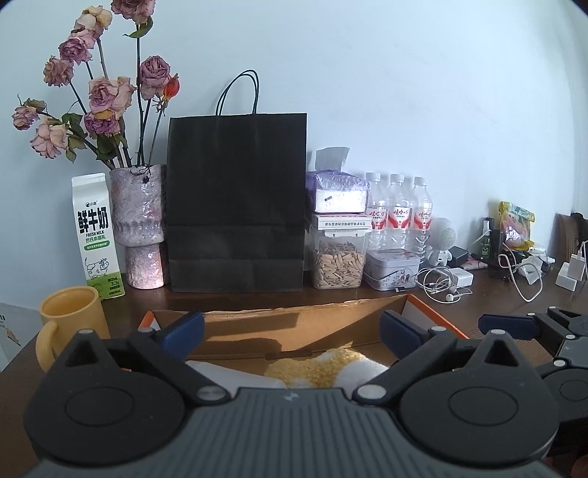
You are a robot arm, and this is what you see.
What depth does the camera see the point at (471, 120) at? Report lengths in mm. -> 583
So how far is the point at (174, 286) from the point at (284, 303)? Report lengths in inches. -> 8.4
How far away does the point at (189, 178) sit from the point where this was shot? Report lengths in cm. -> 45.3
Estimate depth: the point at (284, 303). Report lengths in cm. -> 46.8
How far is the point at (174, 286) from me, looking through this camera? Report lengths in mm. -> 488
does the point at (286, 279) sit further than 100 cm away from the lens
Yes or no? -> no
